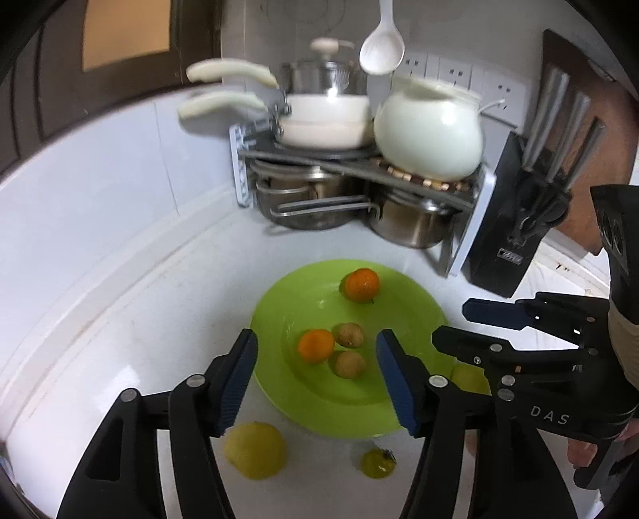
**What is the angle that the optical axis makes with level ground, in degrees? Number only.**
40

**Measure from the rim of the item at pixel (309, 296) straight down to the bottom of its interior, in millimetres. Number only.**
15

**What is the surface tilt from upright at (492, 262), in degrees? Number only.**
7

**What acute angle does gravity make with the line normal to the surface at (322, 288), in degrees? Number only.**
20

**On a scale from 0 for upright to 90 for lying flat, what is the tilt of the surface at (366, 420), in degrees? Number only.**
74

